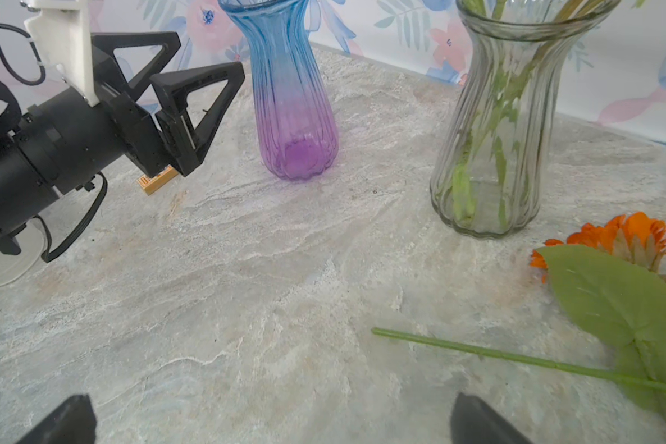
If you guide a person sharing the camera's view toward the sunflower by clock directions, with 12 straight ahead, is it closer to 9 o'clock or 3 o'clock? 3 o'clock
Which side edge of the frame is the sunflower farthest from: left or right? Left
